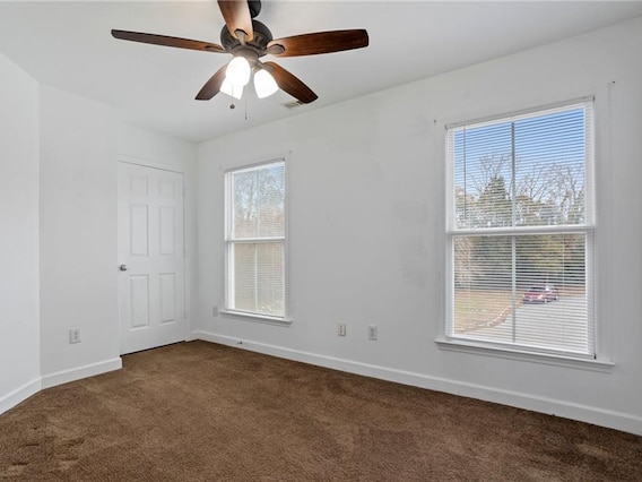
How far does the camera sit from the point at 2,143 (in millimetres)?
2570

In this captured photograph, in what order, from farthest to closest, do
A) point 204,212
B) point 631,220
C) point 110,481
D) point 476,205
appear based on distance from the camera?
1. point 204,212
2. point 476,205
3. point 631,220
4. point 110,481

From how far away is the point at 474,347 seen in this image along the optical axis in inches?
111

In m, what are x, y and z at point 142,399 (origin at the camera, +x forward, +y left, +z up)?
(2.76, 1.32, -1.18)

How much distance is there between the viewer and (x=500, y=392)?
2724mm

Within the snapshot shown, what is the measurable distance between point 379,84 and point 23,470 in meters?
3.41

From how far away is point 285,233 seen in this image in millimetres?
3858

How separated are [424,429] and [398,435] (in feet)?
0.61

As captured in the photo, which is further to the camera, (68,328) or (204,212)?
(204,212)

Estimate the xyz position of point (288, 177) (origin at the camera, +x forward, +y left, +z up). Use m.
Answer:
(3.84, 0.33, 0.65)

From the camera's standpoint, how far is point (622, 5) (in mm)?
2210

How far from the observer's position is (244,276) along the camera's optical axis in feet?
14.1

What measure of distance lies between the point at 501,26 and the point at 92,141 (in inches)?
132

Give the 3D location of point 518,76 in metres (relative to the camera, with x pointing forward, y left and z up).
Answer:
(2.71, -1.38, 1.15)

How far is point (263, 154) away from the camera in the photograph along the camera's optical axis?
4043 mm

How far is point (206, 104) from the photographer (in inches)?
137

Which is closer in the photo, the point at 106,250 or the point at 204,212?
the point at 106,250

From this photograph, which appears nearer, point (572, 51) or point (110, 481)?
point (110, 481)

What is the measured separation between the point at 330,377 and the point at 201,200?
2671 millimetres

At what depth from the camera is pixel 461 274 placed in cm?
294

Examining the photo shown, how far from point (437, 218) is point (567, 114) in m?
1.07

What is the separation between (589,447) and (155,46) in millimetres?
3578

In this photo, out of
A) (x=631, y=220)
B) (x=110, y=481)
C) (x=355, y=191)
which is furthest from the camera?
(x=355, y=191)
